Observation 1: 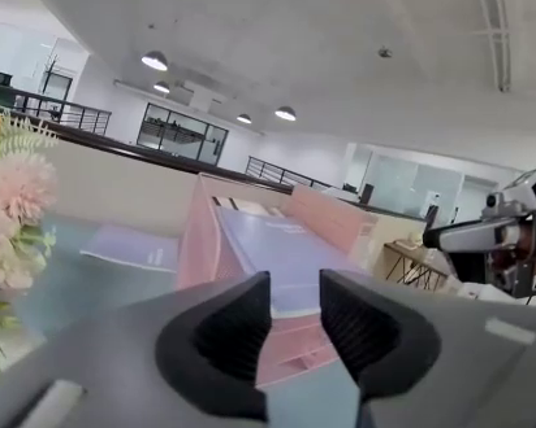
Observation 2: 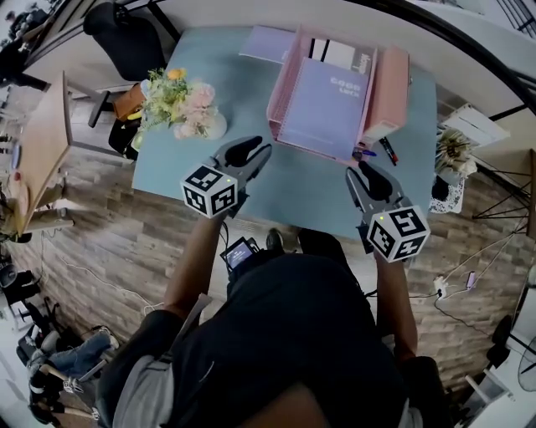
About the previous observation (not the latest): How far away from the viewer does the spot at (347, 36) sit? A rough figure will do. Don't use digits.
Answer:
two hundred sixteen centimetres
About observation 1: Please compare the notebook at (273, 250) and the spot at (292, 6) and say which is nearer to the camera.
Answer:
the notebook at (273, 250)
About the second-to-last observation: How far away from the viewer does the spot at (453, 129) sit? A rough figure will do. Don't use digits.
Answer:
two hundred twenty-one centimetres
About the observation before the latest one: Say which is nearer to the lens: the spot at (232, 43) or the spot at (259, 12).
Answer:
the spot at (259, 12)
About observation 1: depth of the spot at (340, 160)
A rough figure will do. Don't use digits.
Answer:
four hundred fifty-eight centimetres
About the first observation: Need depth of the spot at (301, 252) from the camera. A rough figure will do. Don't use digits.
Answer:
thirty centimetres
